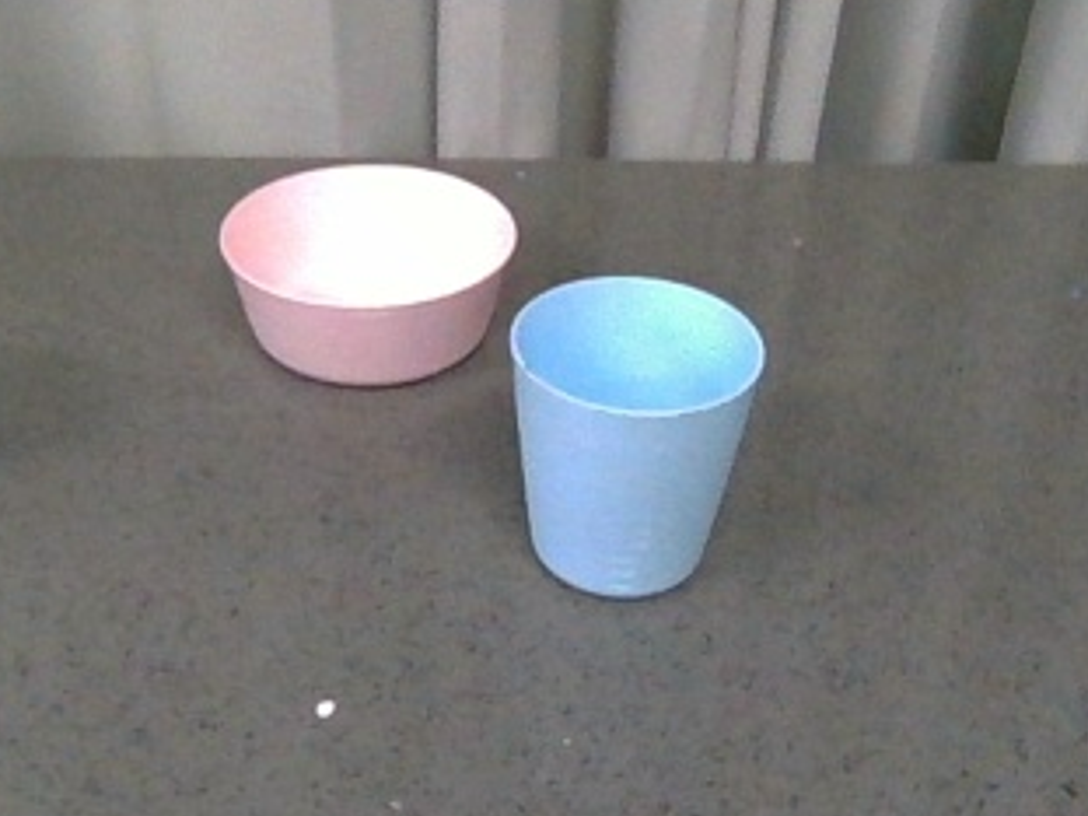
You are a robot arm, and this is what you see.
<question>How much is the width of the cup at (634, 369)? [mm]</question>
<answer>64 mm</answer>
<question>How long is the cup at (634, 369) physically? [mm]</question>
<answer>103 mm</answer>
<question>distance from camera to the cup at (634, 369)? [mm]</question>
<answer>464 mm</answer>
